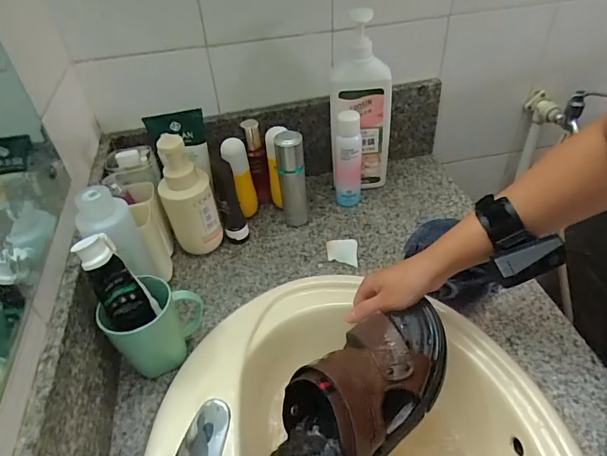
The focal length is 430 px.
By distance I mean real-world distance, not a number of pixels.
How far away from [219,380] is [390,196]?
432 millimetres

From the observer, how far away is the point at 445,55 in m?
0.726

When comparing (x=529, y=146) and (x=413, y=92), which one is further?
(x=529, y=146)

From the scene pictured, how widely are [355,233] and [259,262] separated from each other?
16.5 cm

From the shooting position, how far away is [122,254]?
0.515 metres

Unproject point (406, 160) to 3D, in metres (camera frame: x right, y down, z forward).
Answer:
(0.201, -0.131, 0.832)

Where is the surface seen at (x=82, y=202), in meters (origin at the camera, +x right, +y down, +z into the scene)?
(-0.250, -0.029, 0.481)

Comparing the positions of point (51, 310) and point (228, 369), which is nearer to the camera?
point (51, 310)

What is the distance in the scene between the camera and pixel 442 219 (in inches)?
27.47

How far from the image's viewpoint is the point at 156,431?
19.42 inches

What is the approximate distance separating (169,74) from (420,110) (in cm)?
44.4

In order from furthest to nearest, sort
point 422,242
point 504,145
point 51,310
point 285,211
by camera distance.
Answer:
point 504,145 → point 285,211 → point 422,242 → point 51,310

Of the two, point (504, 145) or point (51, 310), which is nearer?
point (51, 310)

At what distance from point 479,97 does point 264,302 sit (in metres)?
0.567

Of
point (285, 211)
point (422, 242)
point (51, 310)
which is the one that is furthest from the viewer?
point (285, 211)

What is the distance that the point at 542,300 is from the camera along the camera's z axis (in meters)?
0.586

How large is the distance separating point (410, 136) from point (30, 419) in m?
0.717

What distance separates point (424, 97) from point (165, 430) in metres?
0.668

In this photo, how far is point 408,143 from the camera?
0.832 m

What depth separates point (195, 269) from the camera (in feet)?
2.209

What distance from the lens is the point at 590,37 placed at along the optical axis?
2.643 feet

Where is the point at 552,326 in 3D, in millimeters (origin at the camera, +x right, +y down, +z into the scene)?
(326, 129, 557)

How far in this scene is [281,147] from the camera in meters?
0.623
